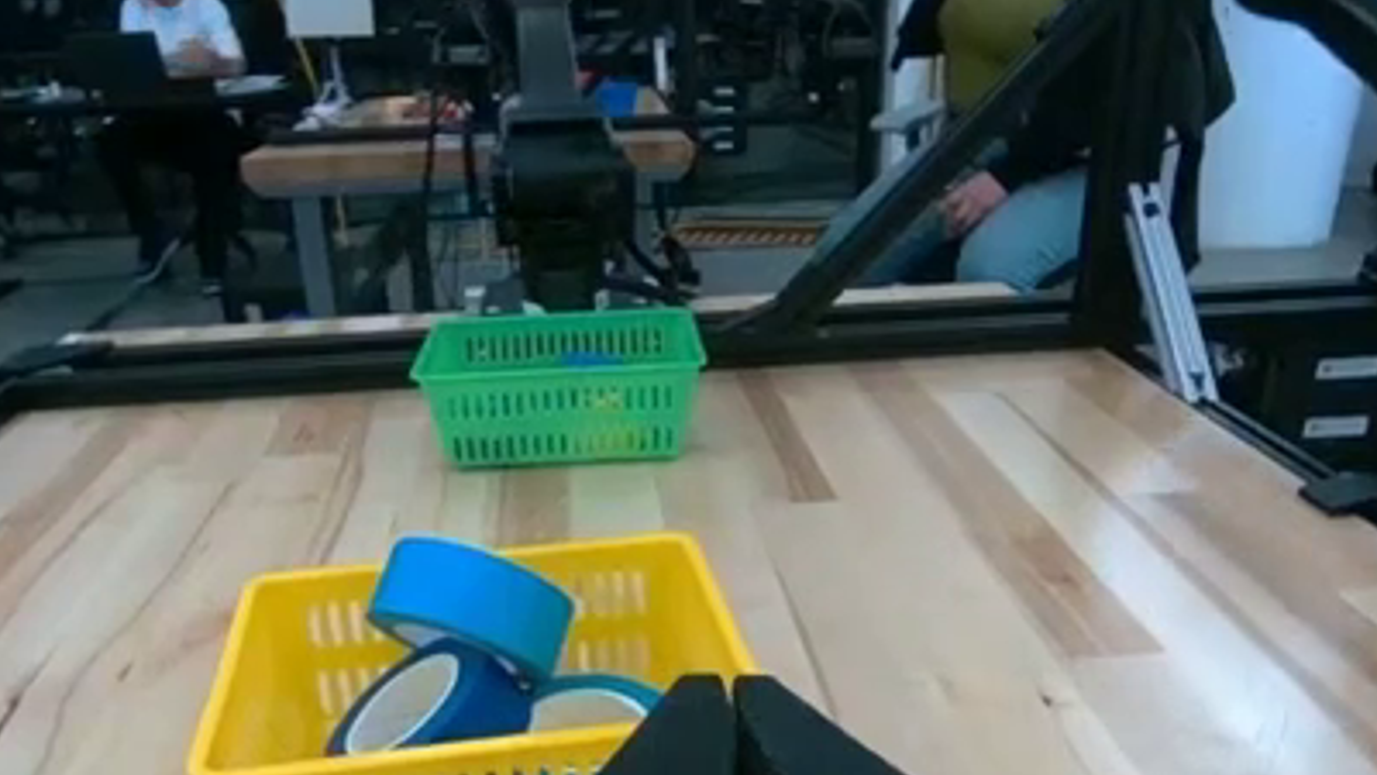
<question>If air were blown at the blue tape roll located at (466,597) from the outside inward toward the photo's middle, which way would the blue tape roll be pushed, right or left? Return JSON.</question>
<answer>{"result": "right"}</answer>
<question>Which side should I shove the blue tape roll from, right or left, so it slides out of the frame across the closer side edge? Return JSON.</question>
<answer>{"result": "right"}</answer>
